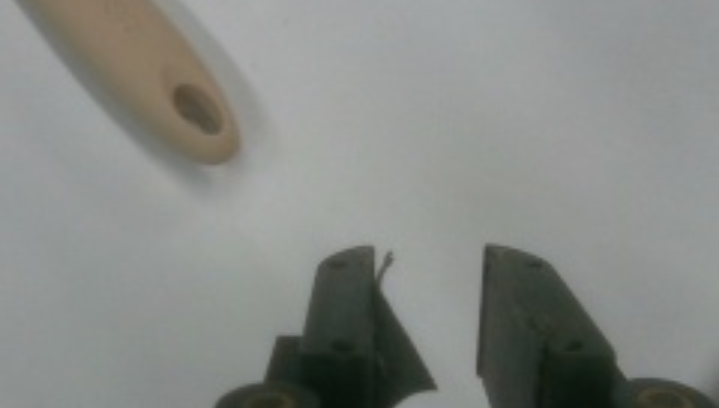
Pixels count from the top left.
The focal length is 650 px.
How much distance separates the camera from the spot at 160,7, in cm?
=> Close to 17.2 cm.
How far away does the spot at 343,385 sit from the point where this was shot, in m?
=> Its depth is about 0.076 m.
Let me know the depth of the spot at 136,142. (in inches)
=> Looks like 6.6 in.
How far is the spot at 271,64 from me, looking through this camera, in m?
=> The spot at 271,64 sits about 0.170 m away.
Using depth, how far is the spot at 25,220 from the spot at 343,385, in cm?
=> I'd say 12.3 cm.
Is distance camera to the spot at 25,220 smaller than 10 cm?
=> No.
